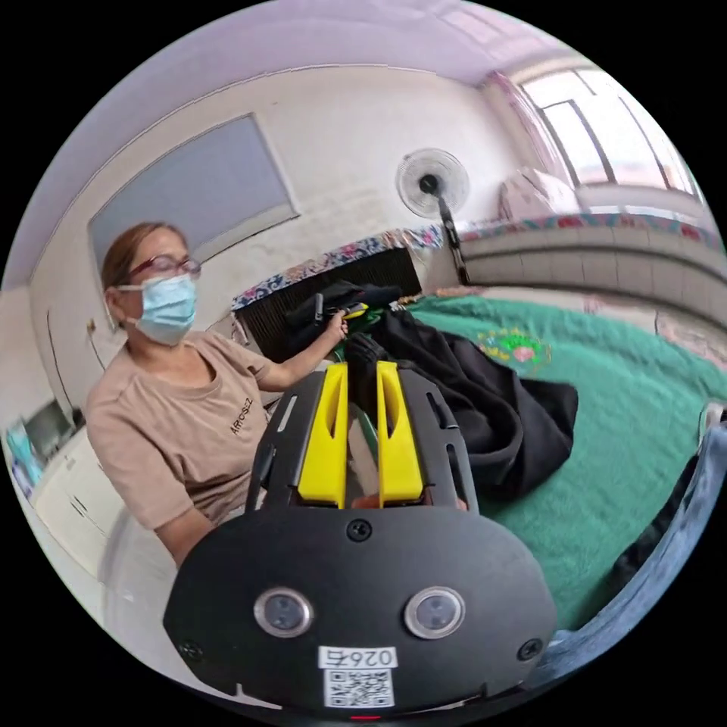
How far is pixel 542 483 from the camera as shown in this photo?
0.765 ft

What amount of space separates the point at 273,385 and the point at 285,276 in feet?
3.918

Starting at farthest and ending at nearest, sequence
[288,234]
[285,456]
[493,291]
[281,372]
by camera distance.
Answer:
[288,234], [493,291], [281,372], [285,456]

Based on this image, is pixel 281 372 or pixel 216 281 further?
pixel 216 281

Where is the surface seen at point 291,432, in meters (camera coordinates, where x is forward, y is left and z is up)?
(0.077, 0.029, -0.024)

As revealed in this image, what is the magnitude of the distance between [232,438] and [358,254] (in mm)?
1637

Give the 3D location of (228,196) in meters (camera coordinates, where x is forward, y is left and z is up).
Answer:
(1.306, 1.245, 1.546)

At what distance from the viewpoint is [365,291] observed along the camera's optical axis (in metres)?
1.197

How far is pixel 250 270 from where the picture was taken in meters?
1.580

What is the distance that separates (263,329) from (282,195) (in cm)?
122.0

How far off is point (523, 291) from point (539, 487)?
111.6 cm

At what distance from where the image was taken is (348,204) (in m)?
1.575

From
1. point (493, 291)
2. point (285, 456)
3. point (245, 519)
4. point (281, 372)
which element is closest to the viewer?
point (245, 519)

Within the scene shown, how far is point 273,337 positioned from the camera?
5.422 ft

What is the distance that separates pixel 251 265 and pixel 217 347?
4.797 ft

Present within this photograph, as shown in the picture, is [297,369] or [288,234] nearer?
[297,369]

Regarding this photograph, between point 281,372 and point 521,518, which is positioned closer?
point 521,518

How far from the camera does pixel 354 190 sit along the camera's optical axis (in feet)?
5.050

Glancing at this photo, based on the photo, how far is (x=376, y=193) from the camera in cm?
158.2

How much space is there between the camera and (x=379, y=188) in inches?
61.75

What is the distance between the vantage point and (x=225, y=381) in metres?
0.475

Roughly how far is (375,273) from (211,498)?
1777 millimetres

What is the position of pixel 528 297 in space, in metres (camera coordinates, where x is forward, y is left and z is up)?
(0.831, -0.795, 0.343)
